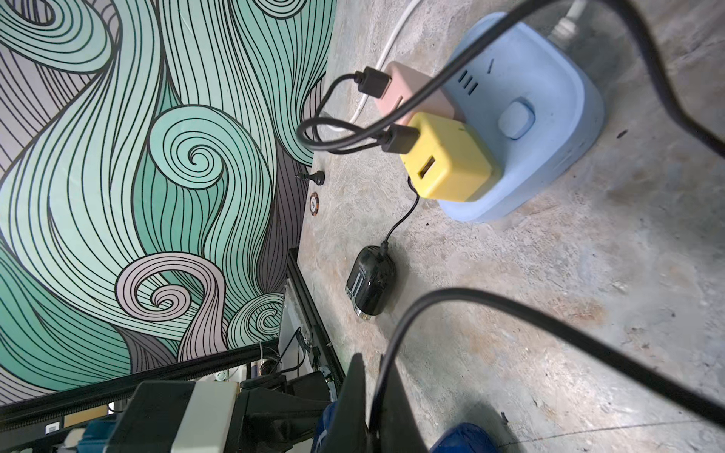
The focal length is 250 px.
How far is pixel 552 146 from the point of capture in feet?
0.393

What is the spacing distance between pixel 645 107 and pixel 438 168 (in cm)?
9.4

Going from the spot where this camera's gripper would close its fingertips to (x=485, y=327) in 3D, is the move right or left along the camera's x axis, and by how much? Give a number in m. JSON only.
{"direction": "right", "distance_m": 0.081}

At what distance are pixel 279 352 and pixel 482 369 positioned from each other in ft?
1.966

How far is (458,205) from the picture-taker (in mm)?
159

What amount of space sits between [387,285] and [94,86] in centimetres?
46.1

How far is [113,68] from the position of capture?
345mm

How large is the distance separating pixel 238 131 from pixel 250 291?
13.20 inches

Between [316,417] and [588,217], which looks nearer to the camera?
[588,217]

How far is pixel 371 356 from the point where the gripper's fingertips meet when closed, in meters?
0.222

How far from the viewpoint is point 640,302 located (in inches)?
4.52

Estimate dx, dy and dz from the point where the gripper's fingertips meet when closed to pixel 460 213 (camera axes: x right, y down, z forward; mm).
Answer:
(57, -57, 65)

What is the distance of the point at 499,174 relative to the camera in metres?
0.137

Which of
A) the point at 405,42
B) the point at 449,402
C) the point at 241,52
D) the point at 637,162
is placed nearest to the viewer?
the point at 637,162

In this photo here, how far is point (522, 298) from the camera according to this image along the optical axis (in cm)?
15.6

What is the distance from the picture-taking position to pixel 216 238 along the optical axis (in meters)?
0.505

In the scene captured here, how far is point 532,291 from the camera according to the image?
152 millimetres

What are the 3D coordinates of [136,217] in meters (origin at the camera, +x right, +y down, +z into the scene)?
(-0.394, -0.010, 0.430)

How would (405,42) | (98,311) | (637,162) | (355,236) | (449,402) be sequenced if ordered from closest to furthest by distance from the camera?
(637,162)
(449,402)
(405,42)
(355,236)
(98,311)

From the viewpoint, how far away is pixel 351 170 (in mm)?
339

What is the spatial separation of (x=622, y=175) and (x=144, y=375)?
31.90 inches

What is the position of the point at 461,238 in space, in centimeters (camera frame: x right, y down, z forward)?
(7.1, 1.0, 19.4)

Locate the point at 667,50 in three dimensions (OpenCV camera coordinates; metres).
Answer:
(0.128, -0.069, 0.108)

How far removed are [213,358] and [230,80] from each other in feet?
1.890

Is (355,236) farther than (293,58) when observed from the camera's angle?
No

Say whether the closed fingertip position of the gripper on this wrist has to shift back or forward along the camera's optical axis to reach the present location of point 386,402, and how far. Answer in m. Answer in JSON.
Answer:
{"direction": "back", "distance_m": 0.024}

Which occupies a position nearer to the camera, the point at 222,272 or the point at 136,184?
the point at 136,184
